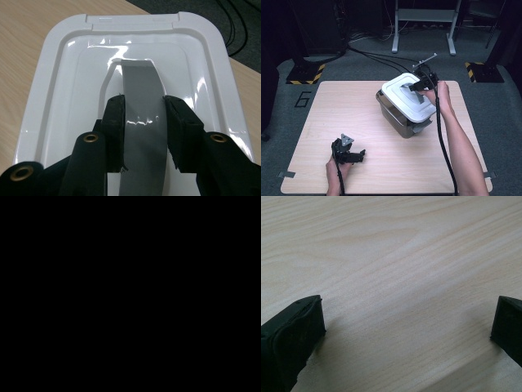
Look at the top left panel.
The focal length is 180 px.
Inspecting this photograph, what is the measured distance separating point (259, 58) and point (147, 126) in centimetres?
127.8

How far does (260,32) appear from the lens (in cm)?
114.7

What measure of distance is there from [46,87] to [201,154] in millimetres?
149

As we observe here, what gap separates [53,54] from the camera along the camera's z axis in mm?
182

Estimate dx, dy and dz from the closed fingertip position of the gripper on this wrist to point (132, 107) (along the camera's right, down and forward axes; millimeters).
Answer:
(-7, -1, -8)

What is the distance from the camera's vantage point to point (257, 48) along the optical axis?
3.616ft

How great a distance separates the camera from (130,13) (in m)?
0.416

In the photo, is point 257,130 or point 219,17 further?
point 219,17

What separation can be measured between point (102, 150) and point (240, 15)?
4.892ft

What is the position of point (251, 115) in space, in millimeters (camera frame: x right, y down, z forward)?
(217, 31, 316)

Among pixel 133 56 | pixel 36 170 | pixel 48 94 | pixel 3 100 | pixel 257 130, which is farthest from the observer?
pixel 3 100

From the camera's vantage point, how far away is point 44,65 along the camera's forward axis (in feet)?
0.584

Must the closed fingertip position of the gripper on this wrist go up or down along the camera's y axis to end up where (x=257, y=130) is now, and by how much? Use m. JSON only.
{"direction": "down", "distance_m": 0.049}

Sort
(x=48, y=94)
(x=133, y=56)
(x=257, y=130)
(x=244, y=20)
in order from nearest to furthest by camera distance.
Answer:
1. (x=48, y=94)
2. (x=133, y=56)
3. (x=257, y=130)
4. (x=244, y=20)

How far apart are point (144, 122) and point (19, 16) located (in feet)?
1.549

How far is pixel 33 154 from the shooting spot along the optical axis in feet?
0.433

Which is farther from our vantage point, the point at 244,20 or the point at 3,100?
the point at 244,20

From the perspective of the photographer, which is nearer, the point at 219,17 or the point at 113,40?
the point at 113,40

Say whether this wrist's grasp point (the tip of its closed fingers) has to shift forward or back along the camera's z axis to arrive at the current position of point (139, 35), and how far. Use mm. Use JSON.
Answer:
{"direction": "forward", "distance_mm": 82}

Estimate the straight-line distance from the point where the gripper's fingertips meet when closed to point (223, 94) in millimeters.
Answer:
92

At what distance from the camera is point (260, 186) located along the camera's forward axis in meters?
0.049

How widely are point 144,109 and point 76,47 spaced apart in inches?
5.00

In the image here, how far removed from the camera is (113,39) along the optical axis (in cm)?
19.4

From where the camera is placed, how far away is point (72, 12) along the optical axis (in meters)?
0.421

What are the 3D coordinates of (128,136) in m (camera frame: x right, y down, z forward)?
(-0.001, 0.020, 0.094)

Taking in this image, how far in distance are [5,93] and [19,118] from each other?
2.59 inches

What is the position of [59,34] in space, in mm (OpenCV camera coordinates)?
(-78, -69, 191)
